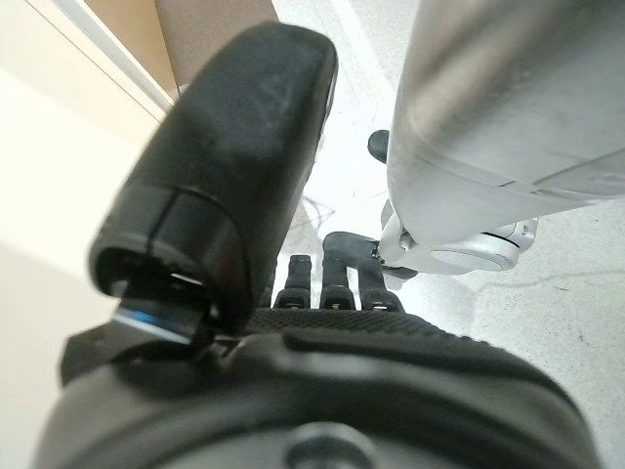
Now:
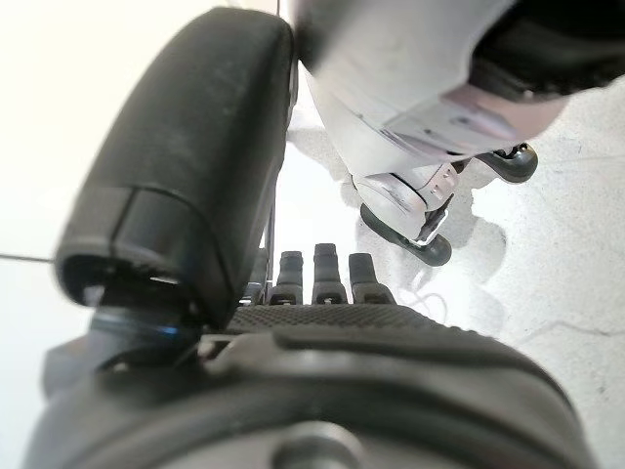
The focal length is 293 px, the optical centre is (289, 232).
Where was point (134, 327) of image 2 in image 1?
moved
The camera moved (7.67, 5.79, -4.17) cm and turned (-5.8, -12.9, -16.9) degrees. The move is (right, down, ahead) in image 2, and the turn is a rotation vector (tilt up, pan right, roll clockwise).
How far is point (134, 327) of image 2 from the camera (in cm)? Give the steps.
Same point in image 1: it moved, so can't triangulate
Depth ≈ 5.3 cm
